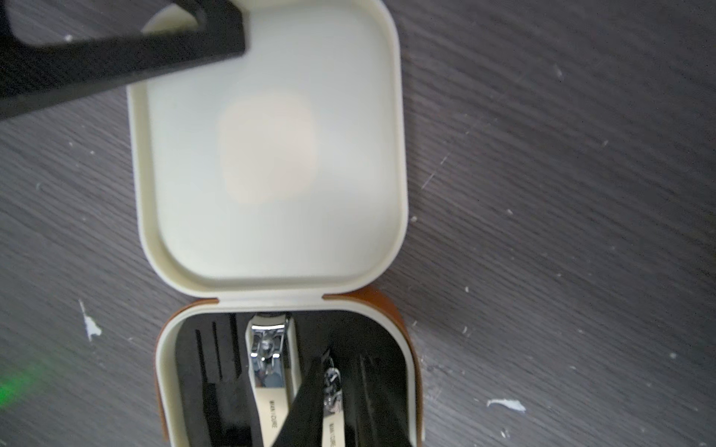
sideways alignment to the rounded-square cream case @ (166, 367) = Left: 7.4 cm
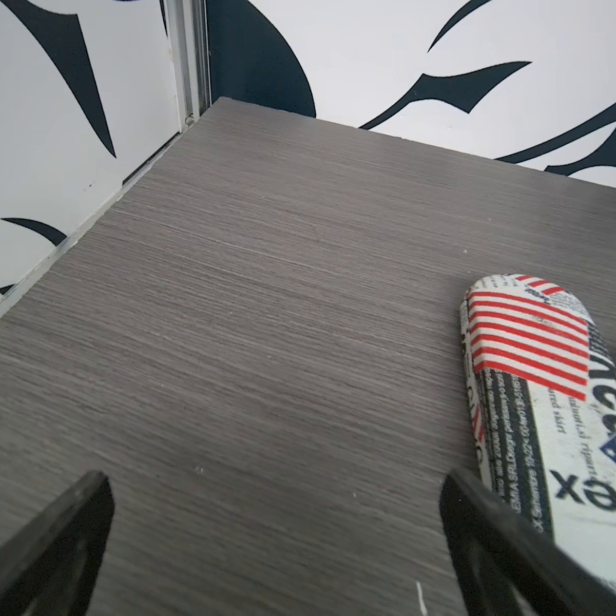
sideways alignment to the crushed red-and-white striped can @ (540, 415) = Right: 12.3 cm
